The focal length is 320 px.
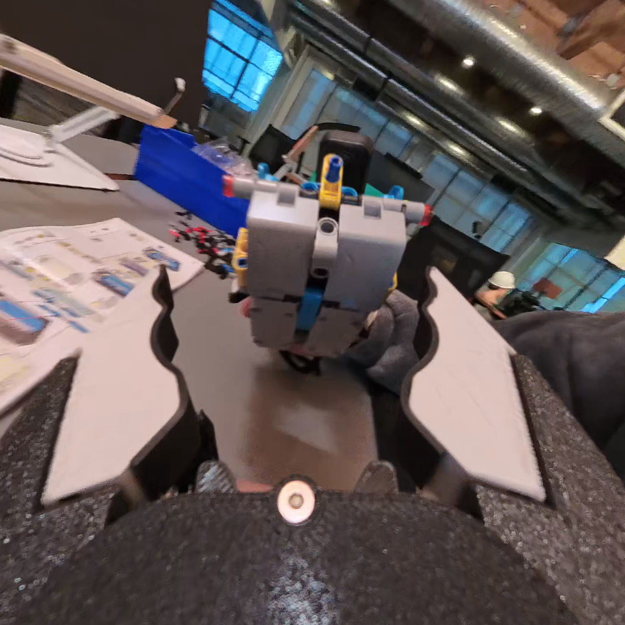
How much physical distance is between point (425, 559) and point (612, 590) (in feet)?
0.09

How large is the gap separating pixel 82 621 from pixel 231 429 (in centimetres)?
21.5

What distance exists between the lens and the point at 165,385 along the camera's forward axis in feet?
0.25

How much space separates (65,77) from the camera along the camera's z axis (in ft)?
0.99

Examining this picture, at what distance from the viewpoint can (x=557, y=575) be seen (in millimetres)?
51

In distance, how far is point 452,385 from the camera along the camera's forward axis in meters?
0.08

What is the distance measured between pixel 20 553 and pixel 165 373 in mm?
37

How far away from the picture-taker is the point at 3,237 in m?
0.25

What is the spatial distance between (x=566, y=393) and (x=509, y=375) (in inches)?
13.22

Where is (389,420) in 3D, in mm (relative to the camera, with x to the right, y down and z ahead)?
(81, 113, 355)

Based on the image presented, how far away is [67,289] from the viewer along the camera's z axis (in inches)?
10.06

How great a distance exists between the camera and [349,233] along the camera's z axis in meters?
0.11

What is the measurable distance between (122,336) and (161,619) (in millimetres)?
66

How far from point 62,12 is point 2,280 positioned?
296mm

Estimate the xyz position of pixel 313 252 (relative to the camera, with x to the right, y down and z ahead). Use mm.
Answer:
(0, -22, 115)

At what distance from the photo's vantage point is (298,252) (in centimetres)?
12.0

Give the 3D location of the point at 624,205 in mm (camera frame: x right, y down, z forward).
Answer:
(4567, -1602, 4827)

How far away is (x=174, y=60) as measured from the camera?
44.9cm
